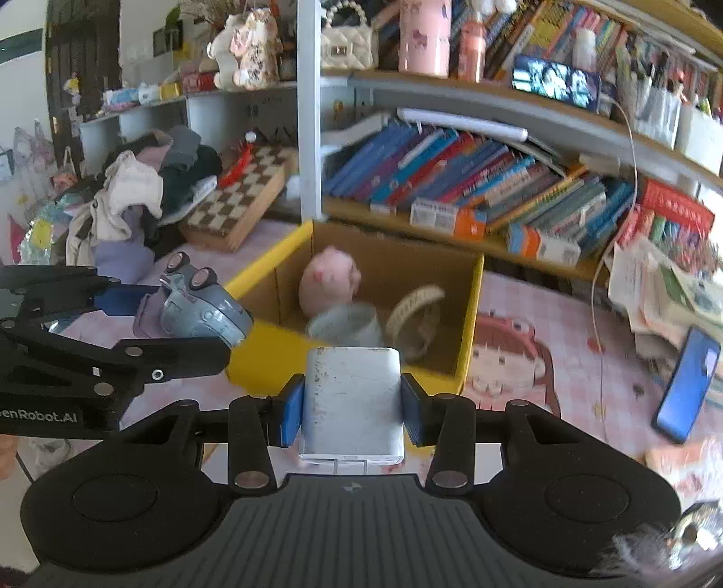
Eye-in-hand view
The range from the camera to the pink plush pig at (330, 281) is 39 cm.
The range from the camera to the yellow-rimmed cardboard box at (469, 325) is 28 cm.
The z-distance from the camera to the pink checked tablecloth at (576, 365) is 40 cm.
The white charger block at (352, 403) has a depth from the camera of 13 cm.
